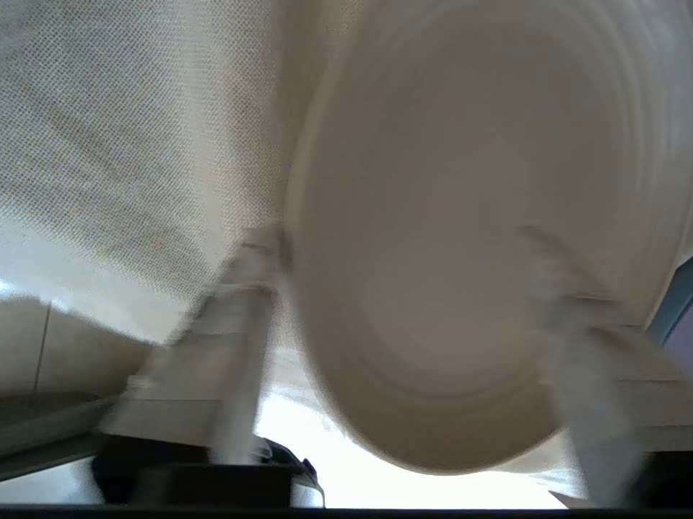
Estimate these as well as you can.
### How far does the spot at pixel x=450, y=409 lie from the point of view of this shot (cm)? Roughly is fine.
17 centimetres, roughly.

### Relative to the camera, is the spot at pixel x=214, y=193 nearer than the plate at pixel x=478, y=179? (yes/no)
Yes

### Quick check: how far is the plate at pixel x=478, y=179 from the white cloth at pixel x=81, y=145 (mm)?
They're about 121 millimetres apart.

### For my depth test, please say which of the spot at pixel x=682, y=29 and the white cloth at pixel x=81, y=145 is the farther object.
The spot at pixel x=682, y=29 is deeper.

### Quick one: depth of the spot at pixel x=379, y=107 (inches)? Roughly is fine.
Roughly 5 inches from the viewpoint.

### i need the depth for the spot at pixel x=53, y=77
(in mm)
I'd say 112 millimetres.

